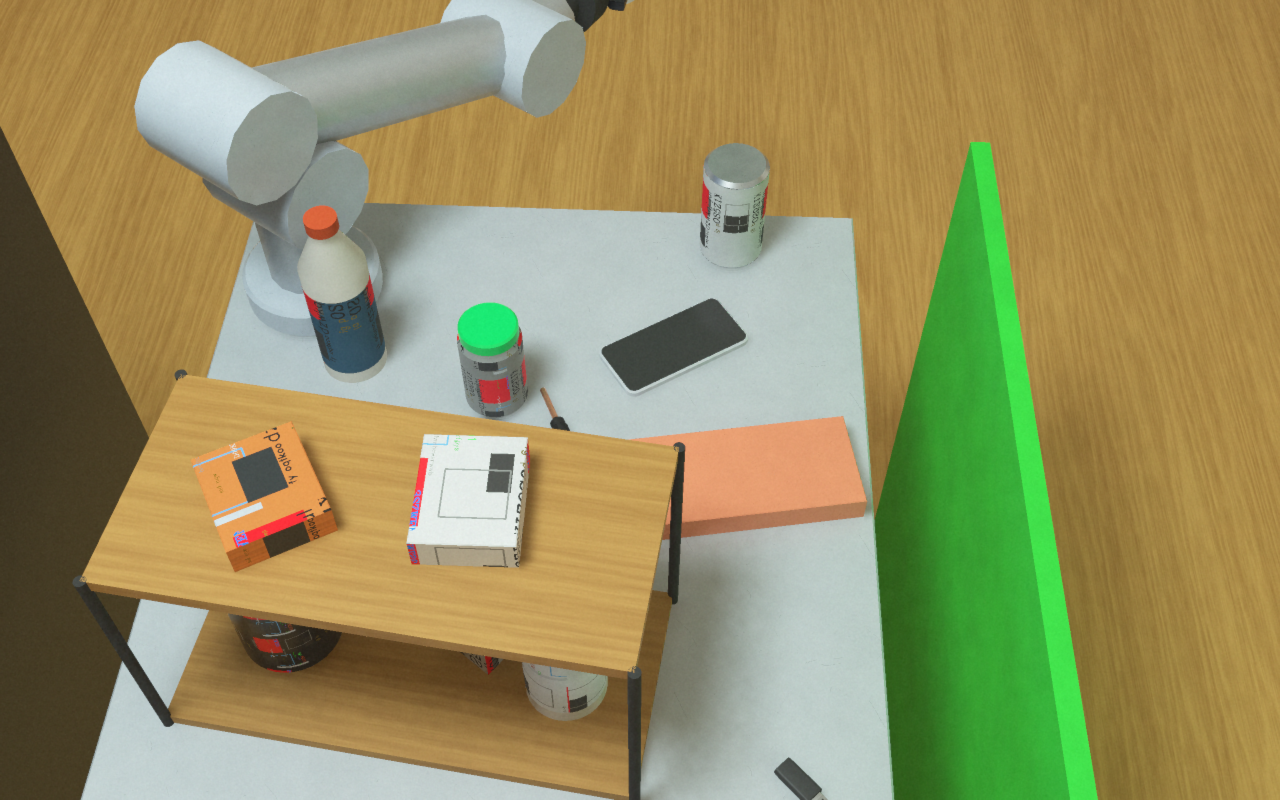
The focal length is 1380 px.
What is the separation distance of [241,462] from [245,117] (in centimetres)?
32.4

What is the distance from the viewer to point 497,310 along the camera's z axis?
4.182 feet

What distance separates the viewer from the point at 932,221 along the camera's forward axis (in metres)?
2.45

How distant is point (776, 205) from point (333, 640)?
1.51 m

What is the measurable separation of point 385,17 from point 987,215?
1.78m

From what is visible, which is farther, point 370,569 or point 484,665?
point 484,665

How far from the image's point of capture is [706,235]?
143.3 cm

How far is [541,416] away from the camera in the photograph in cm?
133.6

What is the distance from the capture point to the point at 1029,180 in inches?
99.06

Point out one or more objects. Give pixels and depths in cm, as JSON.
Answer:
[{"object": "bottle", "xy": [340, 299], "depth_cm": 126.5}, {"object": "can", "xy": [733, 205], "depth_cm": 137.8}]

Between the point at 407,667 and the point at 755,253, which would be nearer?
the point at 407,667

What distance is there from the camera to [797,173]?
2.53 meters

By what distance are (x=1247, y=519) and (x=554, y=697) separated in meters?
1.38

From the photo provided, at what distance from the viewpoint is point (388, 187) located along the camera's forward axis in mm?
2502

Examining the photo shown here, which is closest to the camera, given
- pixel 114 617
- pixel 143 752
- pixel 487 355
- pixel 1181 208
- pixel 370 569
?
pixel 370 569

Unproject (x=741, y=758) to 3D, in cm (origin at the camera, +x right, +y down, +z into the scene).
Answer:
(8.3, 29.2, 112.5)

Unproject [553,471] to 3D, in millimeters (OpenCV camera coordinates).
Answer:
(-64, 53, 1017)

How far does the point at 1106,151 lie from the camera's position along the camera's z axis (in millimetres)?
2564
